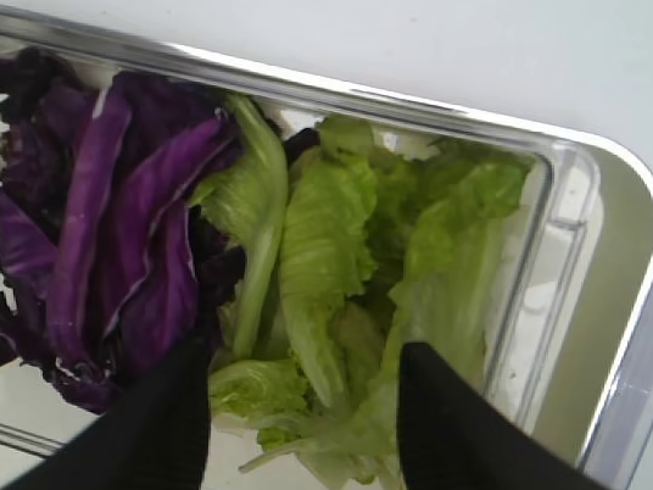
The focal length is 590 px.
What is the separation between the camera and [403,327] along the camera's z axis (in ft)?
0.57

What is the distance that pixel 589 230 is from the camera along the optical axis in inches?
8.07

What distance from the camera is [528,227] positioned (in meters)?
0.16

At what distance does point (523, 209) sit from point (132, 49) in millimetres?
137

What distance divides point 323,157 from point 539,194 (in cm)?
5.9

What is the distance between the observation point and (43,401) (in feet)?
0.83

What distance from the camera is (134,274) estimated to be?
0.20 meters

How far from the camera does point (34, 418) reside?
256mm

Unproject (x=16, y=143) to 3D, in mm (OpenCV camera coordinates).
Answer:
(-108, -35, 204)

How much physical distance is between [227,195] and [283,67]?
0.05 m

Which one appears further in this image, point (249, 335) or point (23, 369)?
point (23, 369)

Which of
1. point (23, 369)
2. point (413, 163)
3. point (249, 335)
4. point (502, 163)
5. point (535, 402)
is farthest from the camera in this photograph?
point (23, 369)

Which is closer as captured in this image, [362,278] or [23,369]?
[362,278]

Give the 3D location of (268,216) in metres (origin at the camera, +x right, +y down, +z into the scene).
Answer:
(-0.018, -0.009, 0.187)

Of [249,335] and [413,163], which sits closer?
[413,163]

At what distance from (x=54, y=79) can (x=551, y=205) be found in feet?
0.53

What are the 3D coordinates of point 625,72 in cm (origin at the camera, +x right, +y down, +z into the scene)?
(9.5, -5.5, 19.3)

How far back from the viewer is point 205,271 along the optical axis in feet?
0.65

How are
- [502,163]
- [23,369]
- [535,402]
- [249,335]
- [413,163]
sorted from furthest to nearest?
1. [23,369]
2. [535,402]
3. [249,335]
4. [413,163]
5. [502,163]

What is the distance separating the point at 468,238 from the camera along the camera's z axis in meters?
0.16

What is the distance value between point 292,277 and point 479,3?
0.353ft

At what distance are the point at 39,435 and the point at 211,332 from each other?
11.1 cm

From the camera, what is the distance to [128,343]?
20.5 centimetres
